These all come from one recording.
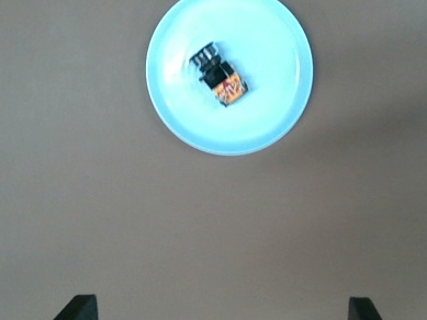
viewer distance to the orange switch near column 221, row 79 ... 46.0 cm
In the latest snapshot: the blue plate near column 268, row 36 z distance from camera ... 47.2 cm
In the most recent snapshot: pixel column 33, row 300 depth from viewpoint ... 57.1 cm
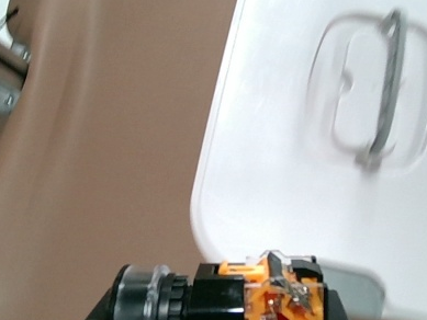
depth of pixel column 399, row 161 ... 30.8 cm
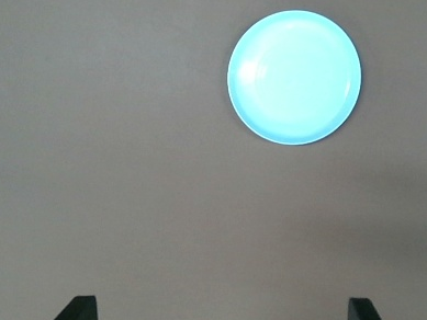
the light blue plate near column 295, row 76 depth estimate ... 59.8 cm
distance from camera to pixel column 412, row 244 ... 60.2 cm
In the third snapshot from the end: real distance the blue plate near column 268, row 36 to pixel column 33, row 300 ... 44.7 cm
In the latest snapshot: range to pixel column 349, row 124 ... 59.9 cm
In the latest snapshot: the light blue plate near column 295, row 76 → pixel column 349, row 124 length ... 10.4 cm
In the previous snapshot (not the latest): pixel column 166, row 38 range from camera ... 51.8 cm
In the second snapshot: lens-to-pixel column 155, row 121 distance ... 50.1 cm
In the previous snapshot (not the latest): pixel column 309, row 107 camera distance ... 32.6 cm
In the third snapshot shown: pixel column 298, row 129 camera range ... 60.6 cm
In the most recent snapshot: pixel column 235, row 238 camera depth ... 65.1 cm
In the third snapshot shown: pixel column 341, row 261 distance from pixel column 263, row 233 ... 12.4 cm
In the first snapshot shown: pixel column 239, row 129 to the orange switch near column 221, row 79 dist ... 6.7 cm
